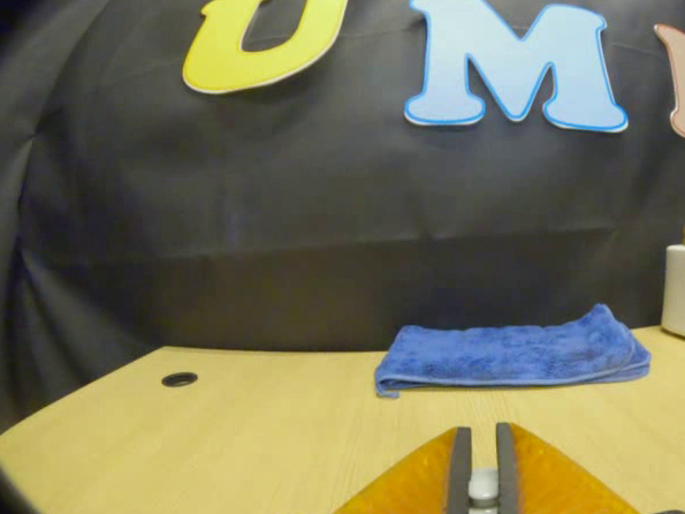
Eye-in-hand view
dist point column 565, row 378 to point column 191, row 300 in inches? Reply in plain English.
I'd say 23.6 inches.
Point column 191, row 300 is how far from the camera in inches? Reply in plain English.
24.3 inches or so.
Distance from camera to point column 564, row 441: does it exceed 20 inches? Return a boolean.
False
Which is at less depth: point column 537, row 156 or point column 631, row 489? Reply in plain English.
Point column 631, row 489, it seems.
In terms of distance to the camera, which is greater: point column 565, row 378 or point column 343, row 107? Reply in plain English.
That's point column 343, row 107.
